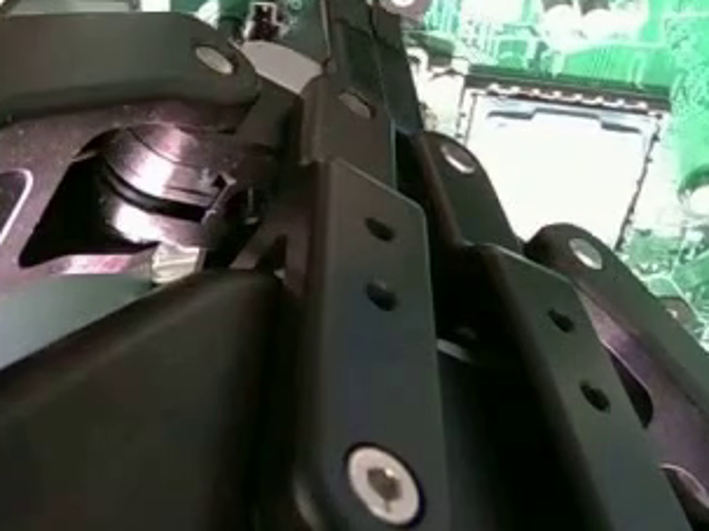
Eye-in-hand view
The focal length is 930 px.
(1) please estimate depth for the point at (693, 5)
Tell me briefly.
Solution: Approximately 18.7cm.
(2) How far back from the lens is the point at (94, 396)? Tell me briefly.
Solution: Looks like 7.1cm.
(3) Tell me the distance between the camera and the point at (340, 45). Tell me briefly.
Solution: That's 15.2cm.
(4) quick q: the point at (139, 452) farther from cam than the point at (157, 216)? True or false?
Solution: false
